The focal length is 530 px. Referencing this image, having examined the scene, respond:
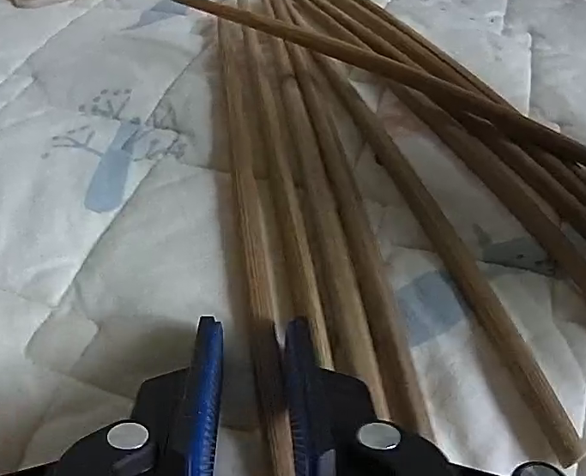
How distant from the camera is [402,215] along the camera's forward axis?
6.36 inches

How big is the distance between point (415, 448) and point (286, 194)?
99 mm

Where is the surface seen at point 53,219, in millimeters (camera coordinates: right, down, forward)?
(-74, -5, 152)

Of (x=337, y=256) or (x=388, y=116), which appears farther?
(x=388, y=116)

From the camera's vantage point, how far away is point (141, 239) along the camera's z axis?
5.92 inches

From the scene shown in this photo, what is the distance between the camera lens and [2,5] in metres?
0.235

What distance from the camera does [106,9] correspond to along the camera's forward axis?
0.759 feet

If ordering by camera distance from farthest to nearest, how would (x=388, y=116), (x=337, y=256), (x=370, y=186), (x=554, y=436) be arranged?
(x=388, y=116)
(x=370, y=186)
(x=337, y=256)
(x=554, y=436)

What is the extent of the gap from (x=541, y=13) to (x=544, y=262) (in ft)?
0.593

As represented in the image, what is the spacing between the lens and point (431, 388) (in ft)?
0.420

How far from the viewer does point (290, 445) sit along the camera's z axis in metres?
0.115

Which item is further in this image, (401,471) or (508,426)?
(508,426)

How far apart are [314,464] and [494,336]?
0.079 m

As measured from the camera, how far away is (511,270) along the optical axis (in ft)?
0.497

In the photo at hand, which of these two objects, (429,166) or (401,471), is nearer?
(401,471)

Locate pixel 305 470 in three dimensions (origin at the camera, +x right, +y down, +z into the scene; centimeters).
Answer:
(0.2, 3.6, 7.6)

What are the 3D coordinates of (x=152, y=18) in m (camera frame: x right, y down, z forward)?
(-0.065, -0.102, 0.226)

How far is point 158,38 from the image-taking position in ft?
0.707

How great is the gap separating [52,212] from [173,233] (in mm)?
41

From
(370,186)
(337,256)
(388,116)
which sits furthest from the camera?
(388,116)

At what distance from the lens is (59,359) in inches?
4.94

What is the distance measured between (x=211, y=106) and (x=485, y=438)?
14.3 centimetres
